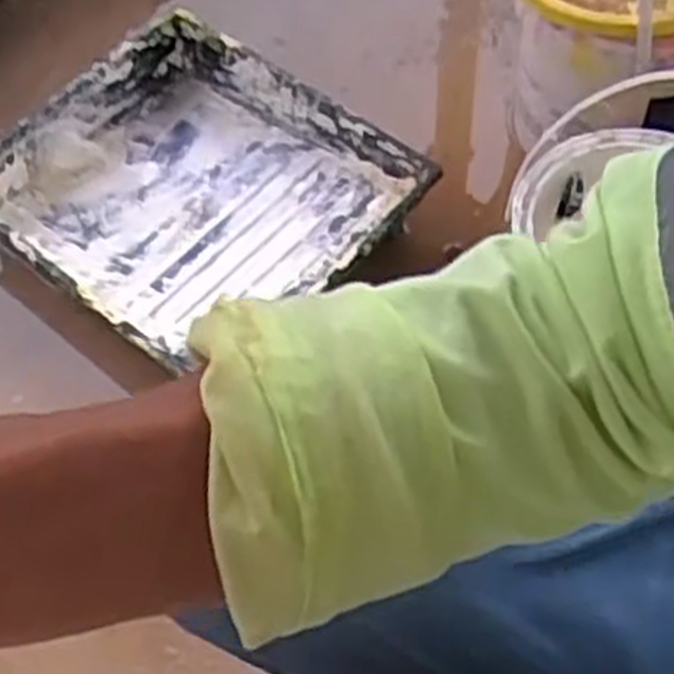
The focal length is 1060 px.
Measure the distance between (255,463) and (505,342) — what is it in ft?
0.25

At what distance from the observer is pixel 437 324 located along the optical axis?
0.29 metres

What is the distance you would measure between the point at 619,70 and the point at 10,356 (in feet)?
1.84

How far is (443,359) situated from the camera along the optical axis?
27.9cm

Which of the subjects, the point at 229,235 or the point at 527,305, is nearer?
the point at 527,305

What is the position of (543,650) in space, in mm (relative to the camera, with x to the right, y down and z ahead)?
(96, 146, 491)

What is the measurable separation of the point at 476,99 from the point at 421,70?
6.2 centimetres

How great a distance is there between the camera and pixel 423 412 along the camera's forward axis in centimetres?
27.7

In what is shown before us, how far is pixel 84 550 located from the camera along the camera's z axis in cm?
25.6

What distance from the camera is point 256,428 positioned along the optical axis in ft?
0.86

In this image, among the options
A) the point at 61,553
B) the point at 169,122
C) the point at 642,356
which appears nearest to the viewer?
the point at 61,553

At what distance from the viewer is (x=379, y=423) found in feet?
0.89

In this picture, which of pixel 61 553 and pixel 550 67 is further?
pixel 550 67

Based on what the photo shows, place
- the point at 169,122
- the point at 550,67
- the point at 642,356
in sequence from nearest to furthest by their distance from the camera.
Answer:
1. the point at 642,356
2. the point at 550,67
3. the point at 169,122

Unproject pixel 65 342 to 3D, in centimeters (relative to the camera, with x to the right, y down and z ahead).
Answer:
(-25.0, 0.5, 97.4)

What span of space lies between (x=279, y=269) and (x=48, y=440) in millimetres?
653

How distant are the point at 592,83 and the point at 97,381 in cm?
49.5

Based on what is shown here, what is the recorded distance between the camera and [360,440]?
0.881 ft

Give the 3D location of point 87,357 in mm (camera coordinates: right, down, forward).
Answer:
(-228, 19, 968)

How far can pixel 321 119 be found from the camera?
0.96 meters

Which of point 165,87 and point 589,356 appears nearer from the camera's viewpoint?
point 589,356

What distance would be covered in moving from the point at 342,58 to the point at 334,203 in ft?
0.70

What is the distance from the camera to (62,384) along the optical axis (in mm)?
925
